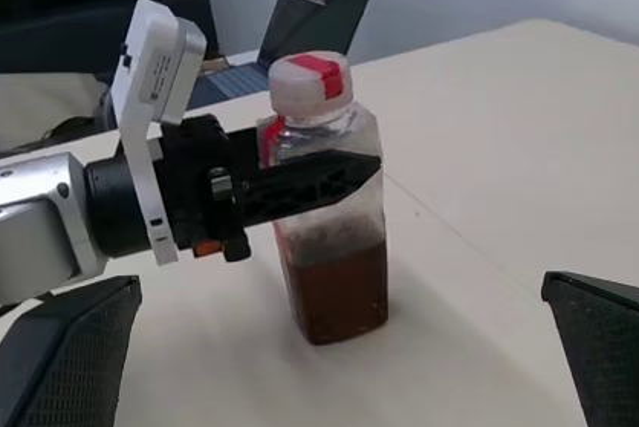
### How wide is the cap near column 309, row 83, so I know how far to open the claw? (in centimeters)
About 3.7 cm

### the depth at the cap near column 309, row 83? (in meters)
About 0.278 m

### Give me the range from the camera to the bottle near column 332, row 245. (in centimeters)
About 32.8 cm

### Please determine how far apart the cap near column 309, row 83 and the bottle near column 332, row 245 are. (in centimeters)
About 9.2 cm

